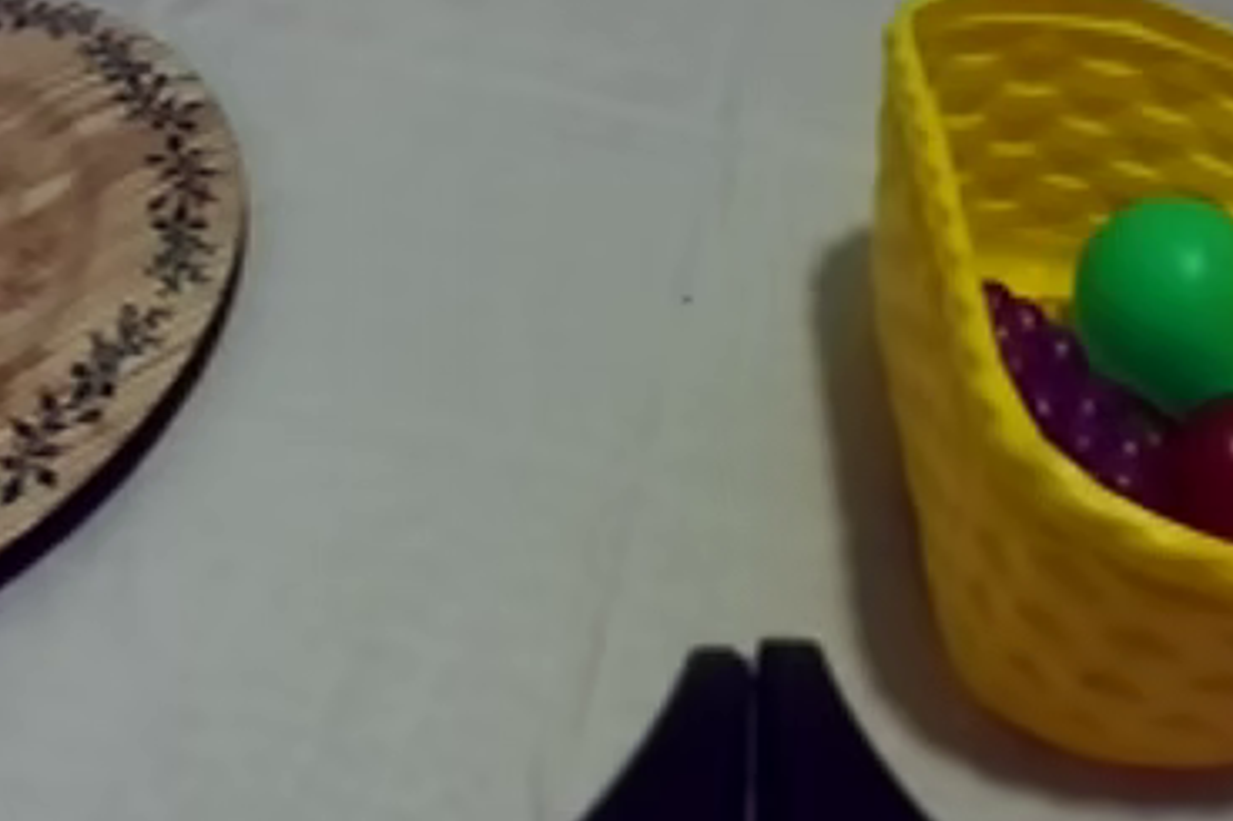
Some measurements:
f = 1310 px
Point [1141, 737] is 26 millimetres above the table.
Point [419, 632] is 0 millimetres above the table.
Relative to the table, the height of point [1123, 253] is 49 millimetres.
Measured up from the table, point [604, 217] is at 0 millimetres.
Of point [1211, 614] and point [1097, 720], point [1097, 720] is lower.
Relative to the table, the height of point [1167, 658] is 60 millimetres.
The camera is 264 millimetres above the table.
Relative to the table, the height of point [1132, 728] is 29 millimetres.
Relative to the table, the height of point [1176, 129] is 63 millimetres.
